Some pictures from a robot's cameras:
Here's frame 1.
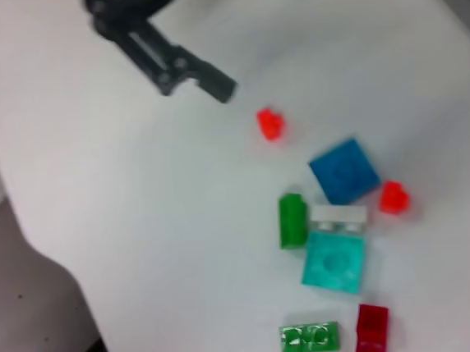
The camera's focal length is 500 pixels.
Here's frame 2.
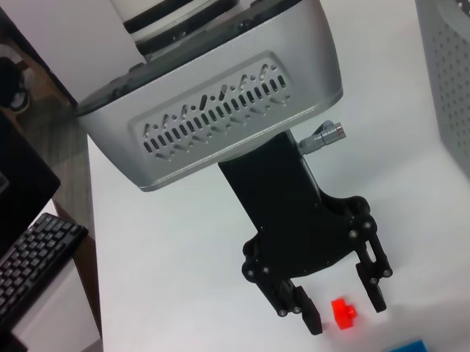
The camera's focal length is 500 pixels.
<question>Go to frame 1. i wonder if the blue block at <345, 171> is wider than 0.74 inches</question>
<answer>yes</answer>
